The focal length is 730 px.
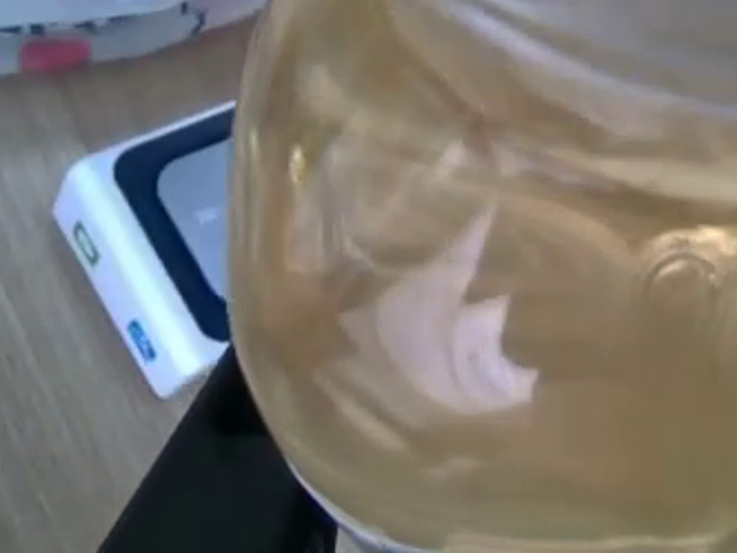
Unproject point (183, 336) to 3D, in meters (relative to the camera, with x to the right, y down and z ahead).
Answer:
(-0.066, 0.022, 0.278)

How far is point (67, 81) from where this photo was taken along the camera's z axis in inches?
13.53

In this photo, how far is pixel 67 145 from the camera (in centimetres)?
33.5

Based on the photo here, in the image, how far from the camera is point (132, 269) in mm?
282

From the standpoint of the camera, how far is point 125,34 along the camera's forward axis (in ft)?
1.014

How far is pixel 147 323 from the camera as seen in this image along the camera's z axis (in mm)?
288

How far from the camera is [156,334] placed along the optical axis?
286 millimetres

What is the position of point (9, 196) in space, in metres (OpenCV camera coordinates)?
(-0.145, -0.033, 0.321)

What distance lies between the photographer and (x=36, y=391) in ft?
1.000

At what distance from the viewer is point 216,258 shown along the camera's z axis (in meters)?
0.286

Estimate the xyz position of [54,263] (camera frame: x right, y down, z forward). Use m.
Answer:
(-0.127, -0.006, 0.321)

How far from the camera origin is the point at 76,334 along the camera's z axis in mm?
316
